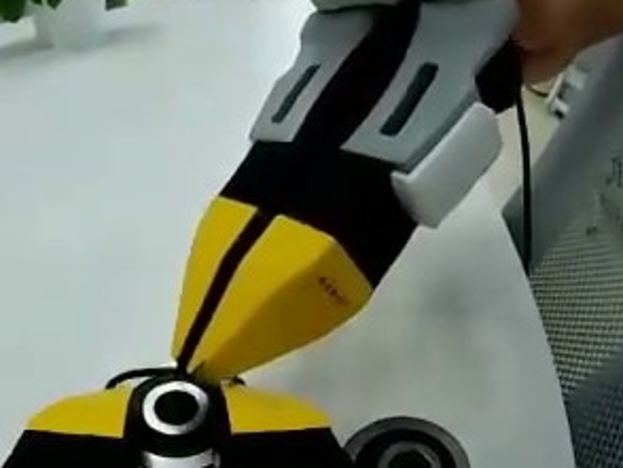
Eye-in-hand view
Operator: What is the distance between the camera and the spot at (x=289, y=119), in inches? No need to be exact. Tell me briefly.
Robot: The camera sees the spot at (x=289, y=119) at a depth of 5 inches.
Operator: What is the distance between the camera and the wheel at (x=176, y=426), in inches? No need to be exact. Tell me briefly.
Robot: The camera sees the wheel at (x=176, y=426) at a depth of 5 inches.
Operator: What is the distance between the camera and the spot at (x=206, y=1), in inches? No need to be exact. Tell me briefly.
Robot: The camera sees the spot at (x=206, y=1) at a depth of 53 inches.
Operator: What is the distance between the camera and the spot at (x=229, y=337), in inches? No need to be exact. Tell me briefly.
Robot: The camera sees the spot at (x=229, y=337) at a depth of 4 inches.
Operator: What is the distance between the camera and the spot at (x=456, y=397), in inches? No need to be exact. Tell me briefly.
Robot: The camera sees the spot at (x=456, y=397) at a depth of 6 inches.
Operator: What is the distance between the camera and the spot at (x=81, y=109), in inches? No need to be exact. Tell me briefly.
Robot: The camera sees the spot at (x=81, y=109) at a depth of 15 inches.
